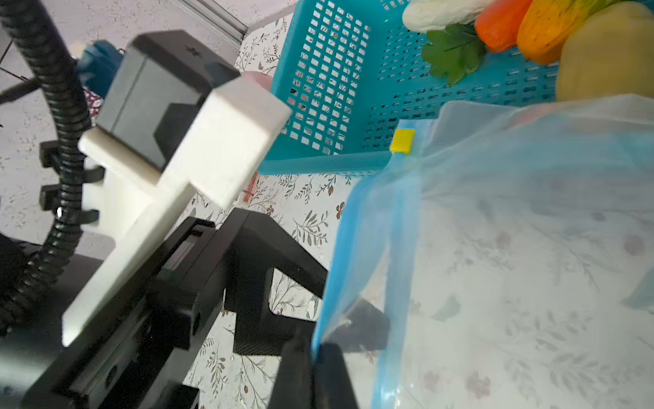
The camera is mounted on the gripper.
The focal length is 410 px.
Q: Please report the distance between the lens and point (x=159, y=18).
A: That's 74.2 centimeters.
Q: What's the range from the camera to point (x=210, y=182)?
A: Its depth is about 11.1 centimeters.
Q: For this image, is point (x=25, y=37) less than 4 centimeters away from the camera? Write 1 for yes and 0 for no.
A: 0
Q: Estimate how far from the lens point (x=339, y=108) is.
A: It's roughly 45.1 centimeters from the lens.
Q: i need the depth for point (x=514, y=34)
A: It's 32.3 centimeters away.
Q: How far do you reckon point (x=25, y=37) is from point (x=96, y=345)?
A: They're about 8.4 centimeters apart.
